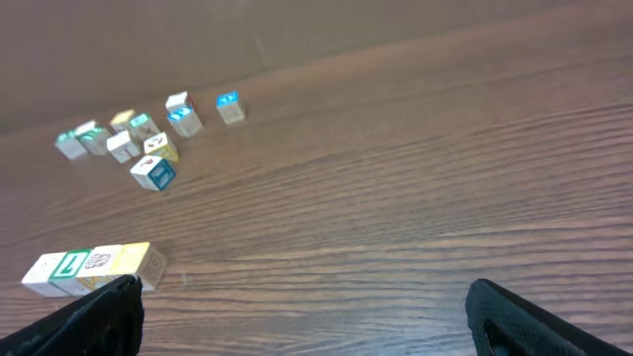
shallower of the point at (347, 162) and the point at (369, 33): point at (347, 162)
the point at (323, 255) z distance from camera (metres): 0.259
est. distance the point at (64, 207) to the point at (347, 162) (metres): 0.370
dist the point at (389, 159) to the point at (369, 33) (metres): 0.285
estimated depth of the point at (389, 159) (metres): 0.320
